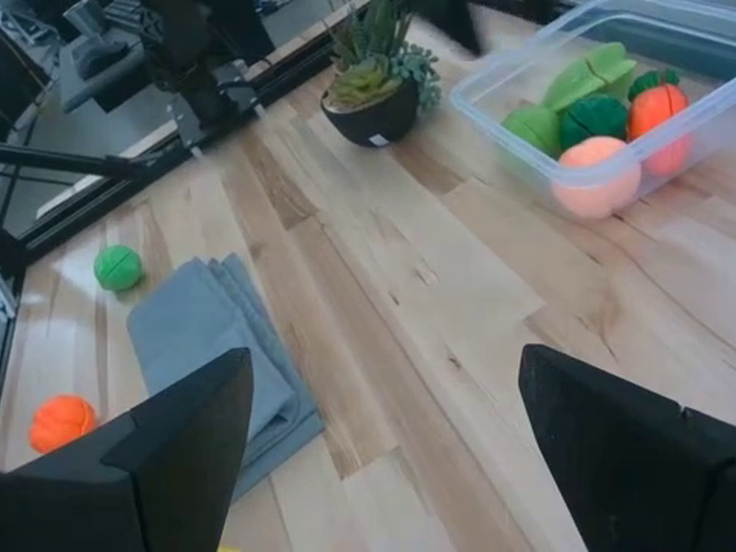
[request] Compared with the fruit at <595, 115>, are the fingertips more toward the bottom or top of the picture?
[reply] Bottom.
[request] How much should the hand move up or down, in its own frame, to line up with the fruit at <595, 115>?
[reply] Up: 0.041 metres.
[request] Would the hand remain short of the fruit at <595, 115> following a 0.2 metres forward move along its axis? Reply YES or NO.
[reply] YES.
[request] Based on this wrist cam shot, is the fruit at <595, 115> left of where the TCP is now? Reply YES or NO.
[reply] NO.
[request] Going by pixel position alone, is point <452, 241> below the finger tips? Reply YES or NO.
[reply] NO.
